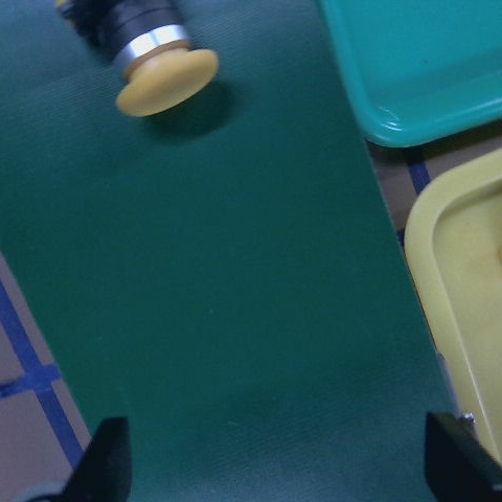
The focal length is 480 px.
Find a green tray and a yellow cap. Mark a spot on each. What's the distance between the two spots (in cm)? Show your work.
Green tray: pixel (432, 68), depth ≈ 24.6 cm
Yellow cap: pixel (169, 77), depth ≈ 16.7 cm
Gap across the image ≈ 12.6 cm
Depth gap = 24.6 - 16.7 = 7.9 cm
Total distance = √(gap across the image² + depth gap²) = √(12.6² + 7.9²) = 14.9 cm
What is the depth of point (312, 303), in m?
0.19
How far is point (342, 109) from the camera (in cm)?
18.1
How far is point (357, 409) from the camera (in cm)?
20.2
